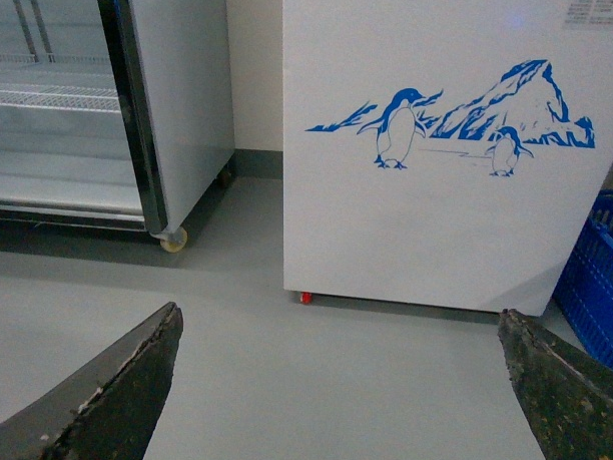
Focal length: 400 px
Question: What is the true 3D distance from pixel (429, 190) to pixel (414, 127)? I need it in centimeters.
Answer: Close to 10.7 centimeters.

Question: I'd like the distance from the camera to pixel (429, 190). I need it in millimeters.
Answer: Pixel (429, 190) sits about 647 millimeters away.

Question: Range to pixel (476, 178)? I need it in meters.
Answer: Roughly 0.629 meters from the viewpoint.

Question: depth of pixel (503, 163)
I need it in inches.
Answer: Depth: 24.2 inches.

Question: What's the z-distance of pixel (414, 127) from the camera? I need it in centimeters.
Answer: Looks like 60.5 centimeters.

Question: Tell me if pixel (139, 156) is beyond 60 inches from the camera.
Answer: No.

